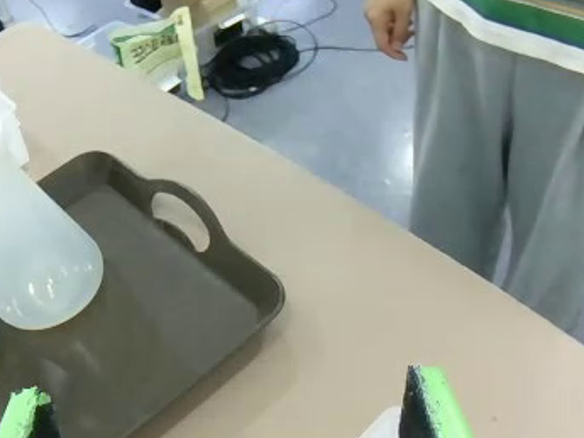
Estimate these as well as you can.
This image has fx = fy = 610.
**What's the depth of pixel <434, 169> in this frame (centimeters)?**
94.8 centimeters

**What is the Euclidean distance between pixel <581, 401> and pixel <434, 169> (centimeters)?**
58.8 centimeters

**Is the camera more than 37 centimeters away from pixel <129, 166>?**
yep

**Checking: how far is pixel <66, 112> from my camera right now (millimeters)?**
691 millimeters

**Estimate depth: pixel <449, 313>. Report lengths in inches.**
18.1 inches

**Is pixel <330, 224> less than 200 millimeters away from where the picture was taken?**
nope

